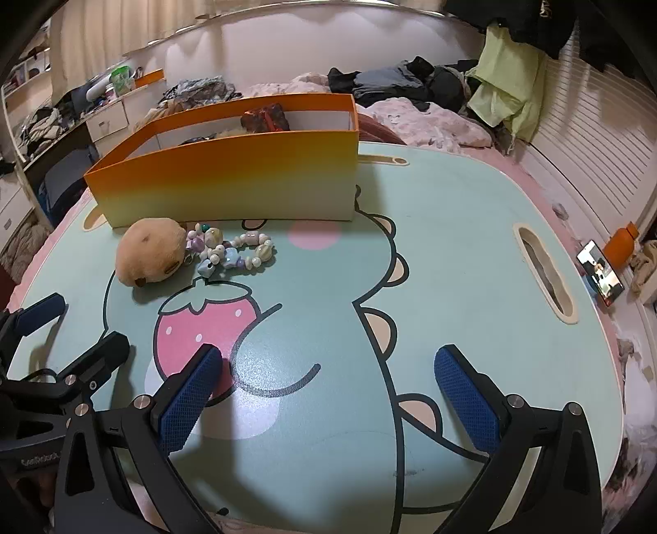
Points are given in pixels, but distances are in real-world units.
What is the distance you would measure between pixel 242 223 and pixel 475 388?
0.507ft

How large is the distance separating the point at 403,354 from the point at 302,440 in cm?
5.7

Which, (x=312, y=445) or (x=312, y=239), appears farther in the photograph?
(x=312, y=239)

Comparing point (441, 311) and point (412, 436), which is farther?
point (441, 311)

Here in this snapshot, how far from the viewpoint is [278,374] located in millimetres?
100

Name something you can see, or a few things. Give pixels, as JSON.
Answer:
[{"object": "phone", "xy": [600, 277]}, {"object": "orange bottle", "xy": [622, 245]}]

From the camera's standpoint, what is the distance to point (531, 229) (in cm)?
15.8

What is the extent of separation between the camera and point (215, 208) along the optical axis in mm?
150

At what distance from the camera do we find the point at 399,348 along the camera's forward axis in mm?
108

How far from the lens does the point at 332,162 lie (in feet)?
0.412

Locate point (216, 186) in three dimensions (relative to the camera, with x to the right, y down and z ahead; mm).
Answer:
(-65, -52, 136)

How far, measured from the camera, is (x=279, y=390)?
96 mm

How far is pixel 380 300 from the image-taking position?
124mm

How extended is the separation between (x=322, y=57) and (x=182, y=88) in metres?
0.668

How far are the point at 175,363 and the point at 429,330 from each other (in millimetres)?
123

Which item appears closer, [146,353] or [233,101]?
[146,353]

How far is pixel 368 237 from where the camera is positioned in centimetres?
15.2

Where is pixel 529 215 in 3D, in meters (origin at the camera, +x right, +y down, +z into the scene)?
(0.189, -0.054, 0.173)
